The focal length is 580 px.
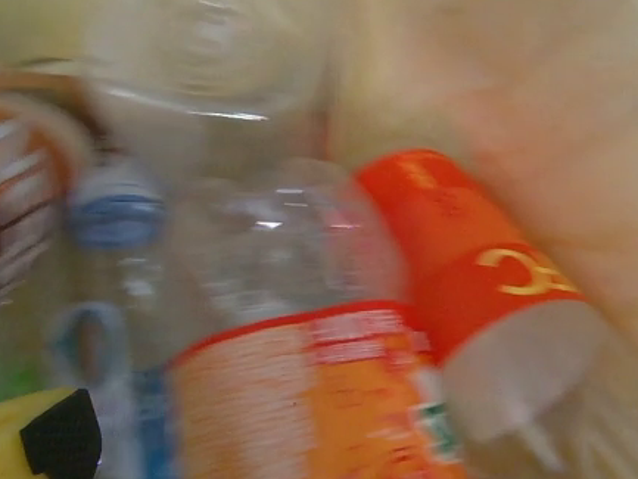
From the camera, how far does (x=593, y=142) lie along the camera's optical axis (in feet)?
0.517

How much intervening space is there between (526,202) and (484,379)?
0.068 m

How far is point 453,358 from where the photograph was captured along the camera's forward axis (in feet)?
0.455

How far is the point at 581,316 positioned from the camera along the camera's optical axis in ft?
0.481

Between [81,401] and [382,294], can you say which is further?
[382,294]

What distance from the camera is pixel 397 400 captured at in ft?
0.383

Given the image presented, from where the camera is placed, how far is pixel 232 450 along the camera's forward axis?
114 millimetres

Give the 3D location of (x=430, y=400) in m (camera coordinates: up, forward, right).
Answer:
(-0.034, 0.122, 0.024)

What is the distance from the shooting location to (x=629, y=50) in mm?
138

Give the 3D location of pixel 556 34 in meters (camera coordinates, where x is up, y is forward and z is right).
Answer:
(0.057, 0.153, 0.066)

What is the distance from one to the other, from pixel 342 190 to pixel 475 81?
0.224 feet

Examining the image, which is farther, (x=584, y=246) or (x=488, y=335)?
(x=584, y=246)

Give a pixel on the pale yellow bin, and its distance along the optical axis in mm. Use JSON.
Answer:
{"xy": [624, 114], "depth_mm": 146}

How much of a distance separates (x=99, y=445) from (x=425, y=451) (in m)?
0.059

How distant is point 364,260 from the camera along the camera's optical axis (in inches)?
5.36

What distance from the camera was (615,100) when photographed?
147 mm

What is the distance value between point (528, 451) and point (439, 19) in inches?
5.01

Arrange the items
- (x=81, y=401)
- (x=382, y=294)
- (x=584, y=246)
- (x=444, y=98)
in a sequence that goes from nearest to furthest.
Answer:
(x=81, y=401) → (x=382, y=294) → (x=584, y=246) → (x=444, y=98)
